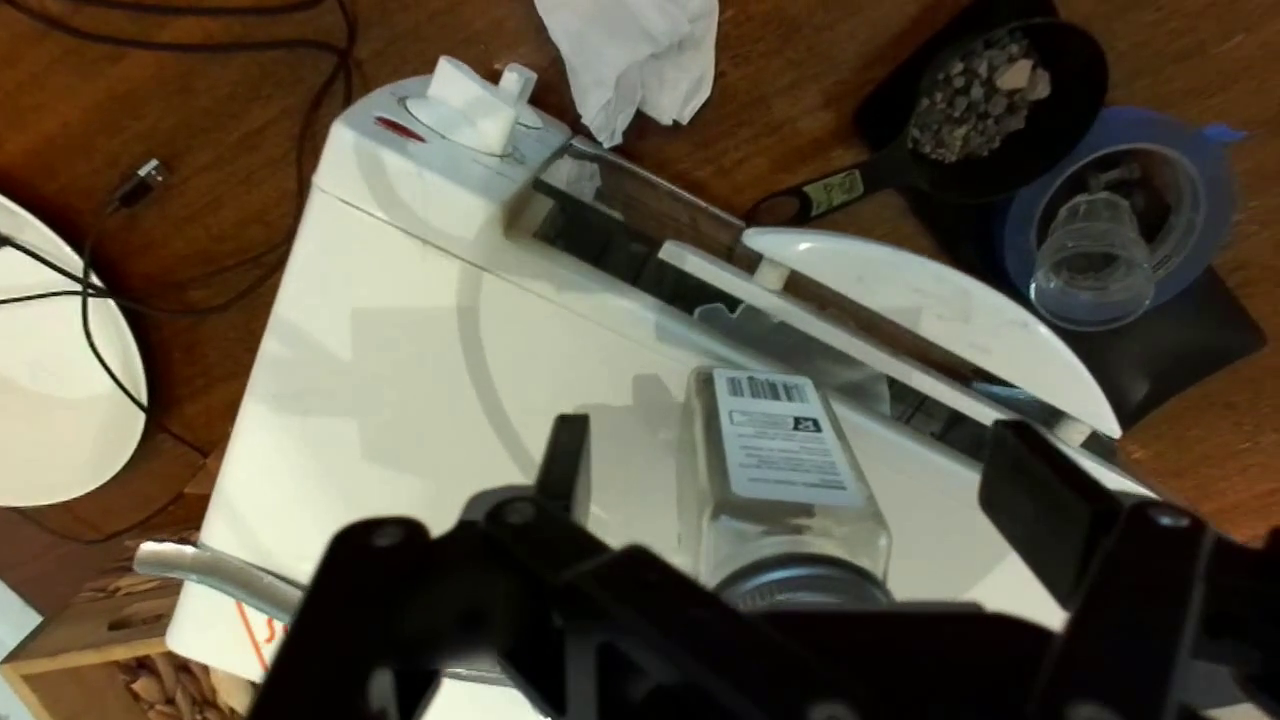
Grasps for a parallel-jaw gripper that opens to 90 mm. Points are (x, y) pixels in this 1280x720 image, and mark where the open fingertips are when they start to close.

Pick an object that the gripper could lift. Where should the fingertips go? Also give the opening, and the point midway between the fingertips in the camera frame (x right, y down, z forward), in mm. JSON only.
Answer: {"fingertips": [[118, 165], [160, 209]], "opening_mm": 30, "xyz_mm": [-284, -98, 412]}

